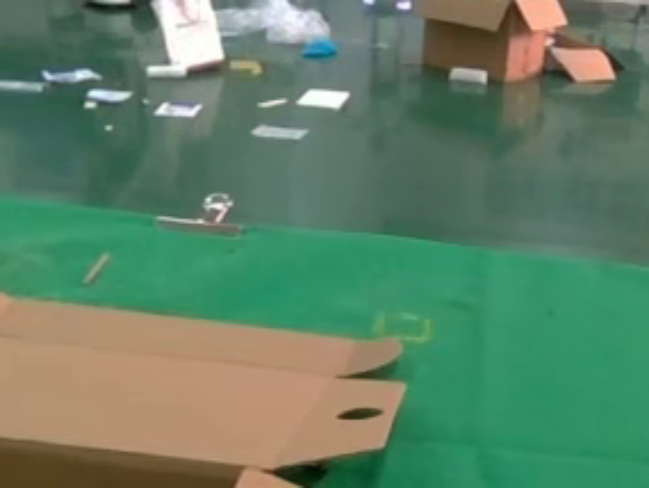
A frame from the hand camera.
Prompt: The point at (367, 368) nearer to the lens than the point at (329, 181)?
Response: yes

Prompt: which one is more distant the point at (217, 76) or the point at (395, 247)
Response: the point at (217, 76)

Prompt: I need to know if the point at (283, 126) is closer than 620 cm to the camera.
Response: yes

Prompt: how far away is the point at (508, 163) from the camera in this shot
Use cm.
Response: 331 cm

Prompt: Kindly provide the distance between the point at (367, 368) and the point at (283, 126). Use cm.
Response: 307 cm

Prompt: Checking: how far is the point at (23, 76) from my camera right now? Use cm.
Response: 406 cm

Prompt: Checking: how far is the point at (23, 76) from the point at (217, 76)? Use cm.
Response: 83 cm

